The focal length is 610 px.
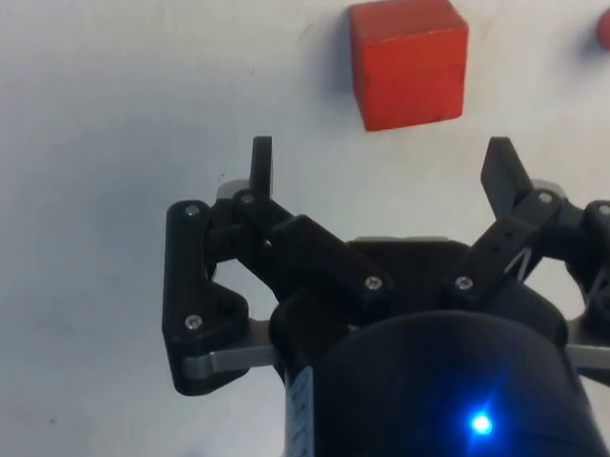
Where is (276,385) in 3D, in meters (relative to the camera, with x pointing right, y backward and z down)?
(-0.024, -0.517, 0.133)

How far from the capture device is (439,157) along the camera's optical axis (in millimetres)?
387

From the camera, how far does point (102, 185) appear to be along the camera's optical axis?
0.384 metres

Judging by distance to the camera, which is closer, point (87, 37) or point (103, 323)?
point (87, 37)

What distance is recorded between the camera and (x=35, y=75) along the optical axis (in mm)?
338

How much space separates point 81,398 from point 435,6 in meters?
0.411

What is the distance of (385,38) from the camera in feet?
0.945

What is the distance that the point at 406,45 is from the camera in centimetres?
28.9

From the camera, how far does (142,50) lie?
33.3cm

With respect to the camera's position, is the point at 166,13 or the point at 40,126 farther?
the point at 40,126

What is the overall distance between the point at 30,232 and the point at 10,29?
0.136m

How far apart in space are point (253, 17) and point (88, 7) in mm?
84

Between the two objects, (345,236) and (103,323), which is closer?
(345,236)

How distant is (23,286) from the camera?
1.416 feet

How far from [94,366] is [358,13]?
341mm

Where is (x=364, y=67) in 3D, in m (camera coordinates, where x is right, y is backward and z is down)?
(0.029, -0.297, -0.078)

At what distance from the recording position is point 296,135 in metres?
0.370

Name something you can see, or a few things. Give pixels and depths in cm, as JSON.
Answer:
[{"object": "cube", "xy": [406, 60], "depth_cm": 29.4}]
